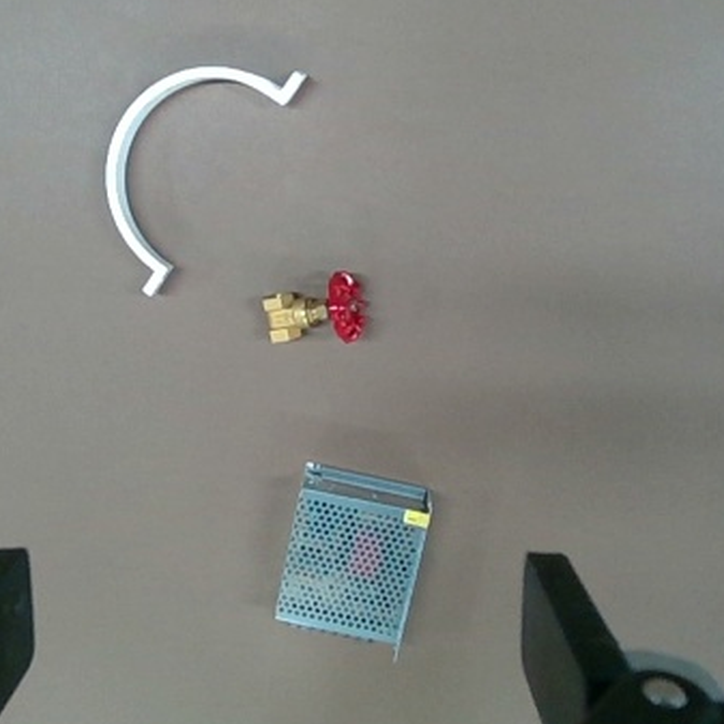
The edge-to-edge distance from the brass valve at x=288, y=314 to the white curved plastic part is 7.0 centimeters.
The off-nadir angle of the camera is 13 deg.
